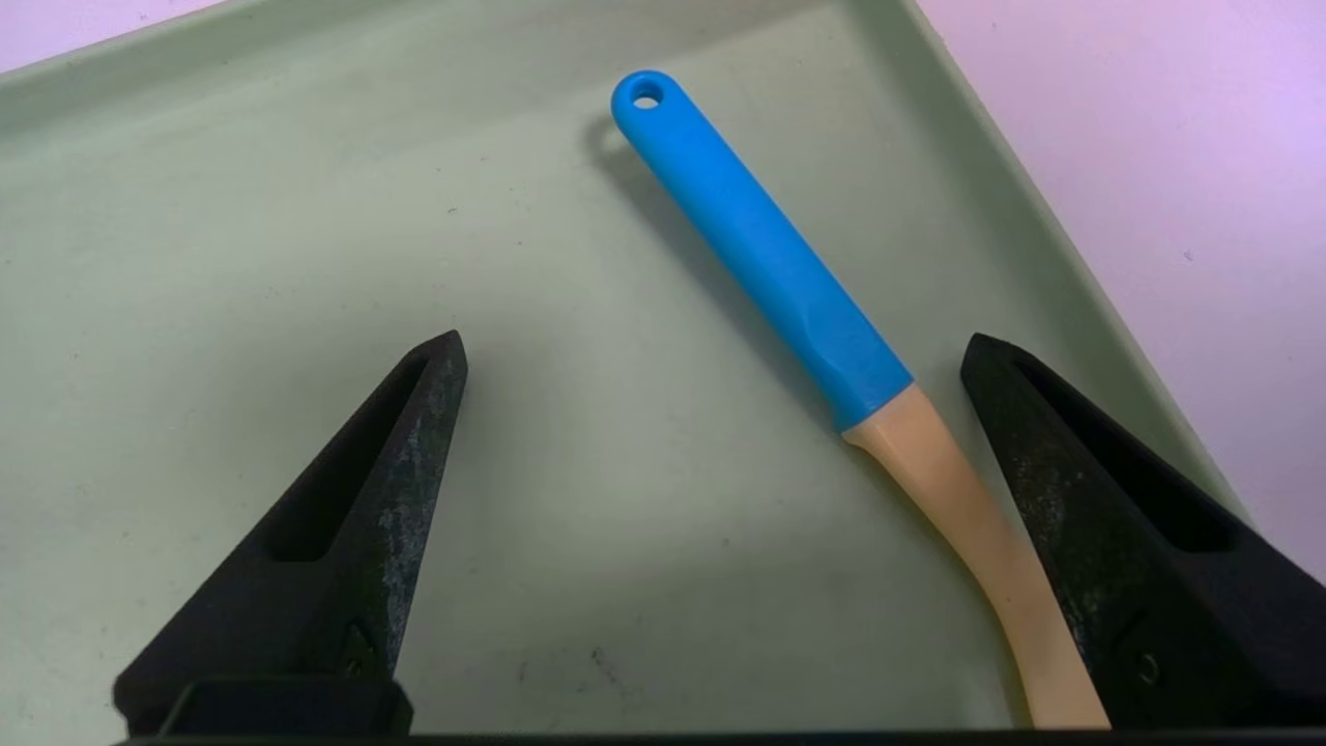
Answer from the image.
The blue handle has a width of 14 mm.
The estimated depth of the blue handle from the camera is 117 mm.
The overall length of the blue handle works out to 76 mm.
